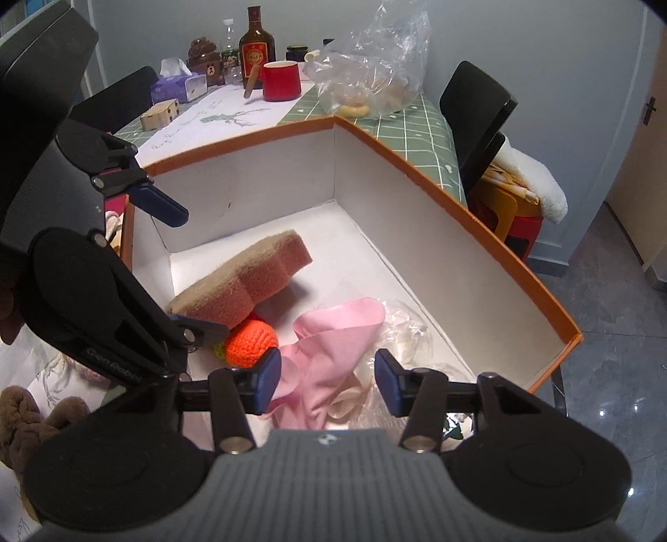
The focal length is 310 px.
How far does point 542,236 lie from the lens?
3.812 ft

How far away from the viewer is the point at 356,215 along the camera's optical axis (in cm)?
34.1

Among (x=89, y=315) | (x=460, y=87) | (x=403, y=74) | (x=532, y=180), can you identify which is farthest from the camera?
(x=532, y=180)

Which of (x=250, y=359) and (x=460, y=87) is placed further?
(x=460, y=87)

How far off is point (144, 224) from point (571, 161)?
1307 mm

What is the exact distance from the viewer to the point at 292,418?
0.635 feet

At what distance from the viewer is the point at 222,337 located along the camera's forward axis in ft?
0.58

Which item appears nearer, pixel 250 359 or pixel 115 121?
pixel 250 359

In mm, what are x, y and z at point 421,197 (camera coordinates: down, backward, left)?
(-62, -222, -69)

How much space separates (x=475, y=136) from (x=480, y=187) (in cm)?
33.8

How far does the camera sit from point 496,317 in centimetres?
18.7

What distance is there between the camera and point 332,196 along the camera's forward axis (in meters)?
0.37

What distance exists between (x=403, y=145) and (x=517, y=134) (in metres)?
0.70

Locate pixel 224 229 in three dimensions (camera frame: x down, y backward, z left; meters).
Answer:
(-0.058, -0.331, 0.116)

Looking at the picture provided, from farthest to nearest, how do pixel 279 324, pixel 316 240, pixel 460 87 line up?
pixel 460 87, pixel 316 240, pixel 279 324

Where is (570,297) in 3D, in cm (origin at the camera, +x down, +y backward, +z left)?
(8.2, -118.4, -116.9)

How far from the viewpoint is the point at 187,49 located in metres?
0.78

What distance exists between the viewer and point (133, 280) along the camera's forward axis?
119mm

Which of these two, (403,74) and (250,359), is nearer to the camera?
(250,359)

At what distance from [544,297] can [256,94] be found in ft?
2.65

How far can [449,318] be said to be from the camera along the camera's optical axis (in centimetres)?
24.2

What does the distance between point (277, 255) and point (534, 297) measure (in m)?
0.18

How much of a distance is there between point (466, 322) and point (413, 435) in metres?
0.18
